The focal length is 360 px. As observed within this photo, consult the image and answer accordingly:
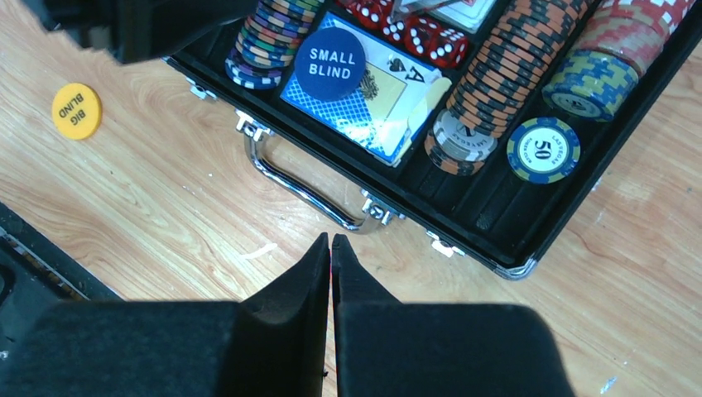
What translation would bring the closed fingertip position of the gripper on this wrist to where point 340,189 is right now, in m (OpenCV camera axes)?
(0.001, -0.024, 0.117)

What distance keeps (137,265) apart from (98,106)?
141 millimetres

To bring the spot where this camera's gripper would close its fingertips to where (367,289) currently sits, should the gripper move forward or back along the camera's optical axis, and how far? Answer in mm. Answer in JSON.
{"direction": "back", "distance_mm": 62}

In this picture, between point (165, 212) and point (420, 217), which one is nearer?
point (420, 217)

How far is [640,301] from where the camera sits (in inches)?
9.07

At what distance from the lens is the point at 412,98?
0.728 ft

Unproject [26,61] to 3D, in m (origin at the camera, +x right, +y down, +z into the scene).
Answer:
(-0.291, -0.122, 0.320)

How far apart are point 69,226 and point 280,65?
0.25 m

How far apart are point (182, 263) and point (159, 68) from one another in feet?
0.54

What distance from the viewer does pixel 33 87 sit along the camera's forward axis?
1.047 feet

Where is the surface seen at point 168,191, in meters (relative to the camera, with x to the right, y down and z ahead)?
(-0.150, -0.004, 0.296)

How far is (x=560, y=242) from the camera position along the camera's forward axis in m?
0.24

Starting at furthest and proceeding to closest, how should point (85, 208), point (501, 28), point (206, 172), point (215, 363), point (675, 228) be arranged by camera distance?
point (85, 208), point (206, 172), point (675, 228), point (501, 28), point (215, 363)

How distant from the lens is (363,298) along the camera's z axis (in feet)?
0.27

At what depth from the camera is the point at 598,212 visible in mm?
233

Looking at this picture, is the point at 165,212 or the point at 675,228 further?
the point at 165,212

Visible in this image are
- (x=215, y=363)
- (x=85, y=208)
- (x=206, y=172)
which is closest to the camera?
(x=215, y=363)

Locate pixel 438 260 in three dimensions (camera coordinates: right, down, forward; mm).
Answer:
(65, 46, 255)

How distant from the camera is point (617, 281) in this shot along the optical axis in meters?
0.23

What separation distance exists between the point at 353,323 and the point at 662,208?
0.913 ft

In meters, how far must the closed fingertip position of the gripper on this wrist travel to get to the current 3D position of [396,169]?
0.10

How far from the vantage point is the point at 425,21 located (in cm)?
22.2

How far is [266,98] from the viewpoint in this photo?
0.803 ft

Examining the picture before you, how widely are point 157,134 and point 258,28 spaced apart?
13.5cm

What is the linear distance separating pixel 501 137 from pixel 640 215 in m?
0.11

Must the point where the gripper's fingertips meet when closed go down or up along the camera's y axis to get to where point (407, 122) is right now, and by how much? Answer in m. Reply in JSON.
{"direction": "up", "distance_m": 0.066}
